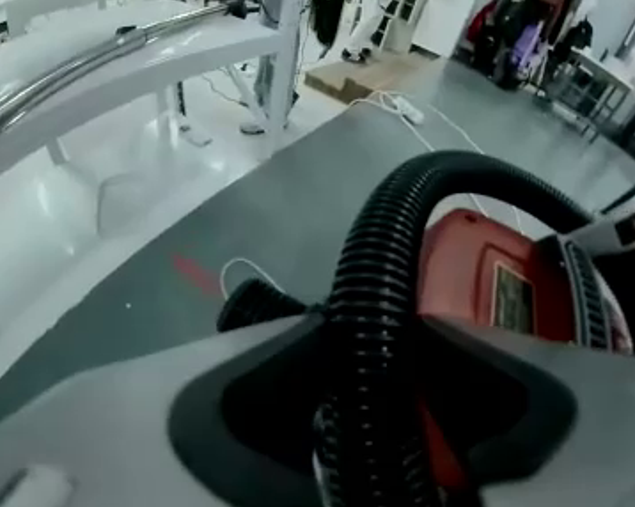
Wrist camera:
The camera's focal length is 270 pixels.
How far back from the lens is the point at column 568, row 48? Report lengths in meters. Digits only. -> 1.51
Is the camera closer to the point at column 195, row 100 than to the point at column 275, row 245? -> No.
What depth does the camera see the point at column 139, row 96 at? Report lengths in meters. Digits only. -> 0.39
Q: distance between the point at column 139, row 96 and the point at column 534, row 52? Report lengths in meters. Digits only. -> 3.41
